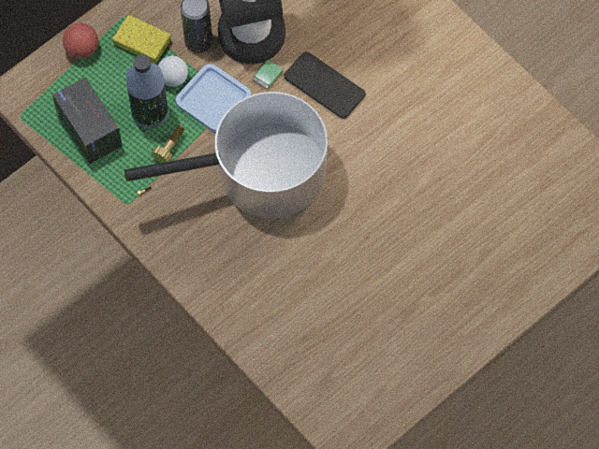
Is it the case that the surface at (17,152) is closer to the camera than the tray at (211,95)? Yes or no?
no
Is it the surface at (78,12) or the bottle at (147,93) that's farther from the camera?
the surface at (78,12)
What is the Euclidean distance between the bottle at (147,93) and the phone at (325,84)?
0.4 m
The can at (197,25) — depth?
4.2 m
